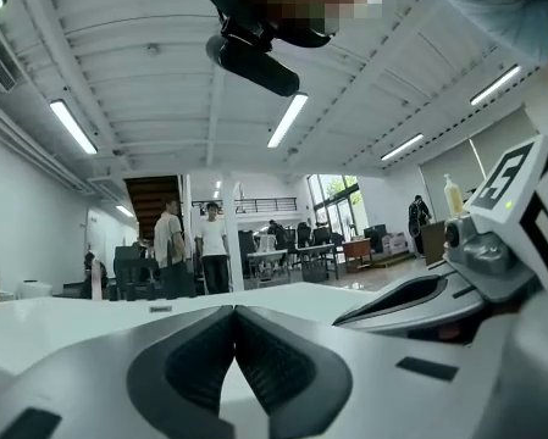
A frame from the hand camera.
Query: Give me the range from the camera to the spot at x=280, y=206.
Options: 882 cm | 544 cm
Result: 544 cm
Query: Farther one, the spot at x=162, y=153 or the spot at x=338, y=281?
Options: the spot at x=162, y=153 | the spot at x=338, y=281
Result: the spot at x=338, y=281
Query: What is the distance between the spot at x=162, y=153 and the spot at x=280, y=206, measured point to point?
Options: 347 cm | 179 cm
Result: 347 cm
